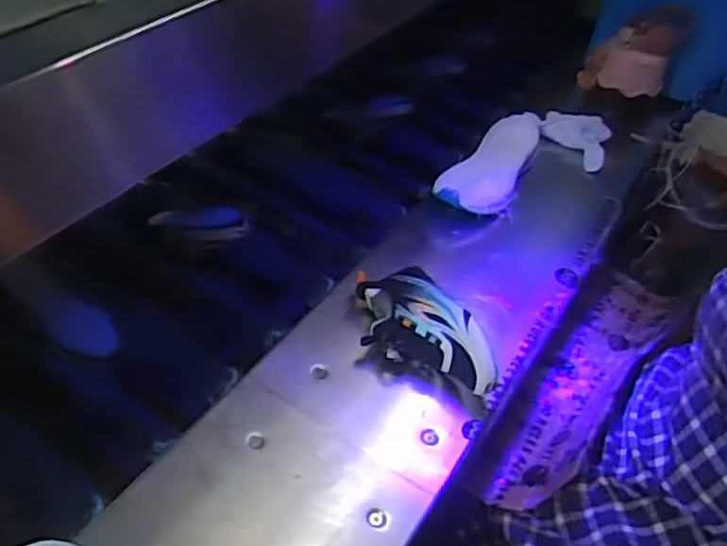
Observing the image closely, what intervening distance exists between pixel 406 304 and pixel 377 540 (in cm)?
25.2

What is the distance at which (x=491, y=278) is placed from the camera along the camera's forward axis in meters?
0.90

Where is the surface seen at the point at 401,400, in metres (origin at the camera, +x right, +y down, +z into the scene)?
(0.042, 0.139, 0.739)

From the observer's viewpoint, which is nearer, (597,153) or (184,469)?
(184,469)

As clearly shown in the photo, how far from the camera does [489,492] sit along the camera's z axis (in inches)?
31.71

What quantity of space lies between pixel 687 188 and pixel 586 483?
0.70 metres

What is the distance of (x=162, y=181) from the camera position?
1.05 meters

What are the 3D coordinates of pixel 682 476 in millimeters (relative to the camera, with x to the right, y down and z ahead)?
(323, 206, 685)

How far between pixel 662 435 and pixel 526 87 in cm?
85.0

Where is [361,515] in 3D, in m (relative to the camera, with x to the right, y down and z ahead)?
(-0.002, 0.227, 0.633)

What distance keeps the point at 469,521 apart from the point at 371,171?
573 mm

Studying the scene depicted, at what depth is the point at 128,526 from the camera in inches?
23.69

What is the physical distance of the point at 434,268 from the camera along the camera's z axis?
0.90m

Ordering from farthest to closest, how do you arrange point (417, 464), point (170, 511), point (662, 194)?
point (662, 194) > point (417, 464) > point (170, 511)

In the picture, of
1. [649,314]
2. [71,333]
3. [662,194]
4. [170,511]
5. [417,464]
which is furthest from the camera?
[662,194]

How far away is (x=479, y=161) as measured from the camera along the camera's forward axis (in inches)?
41.16

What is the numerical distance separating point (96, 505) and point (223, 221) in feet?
1.22

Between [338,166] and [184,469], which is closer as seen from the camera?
[184,469]

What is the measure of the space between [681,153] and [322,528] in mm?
925

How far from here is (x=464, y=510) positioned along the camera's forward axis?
98.3 centimetres

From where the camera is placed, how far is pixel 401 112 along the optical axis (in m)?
1.11

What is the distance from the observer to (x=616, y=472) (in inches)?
29.47

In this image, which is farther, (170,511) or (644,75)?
(644,75)
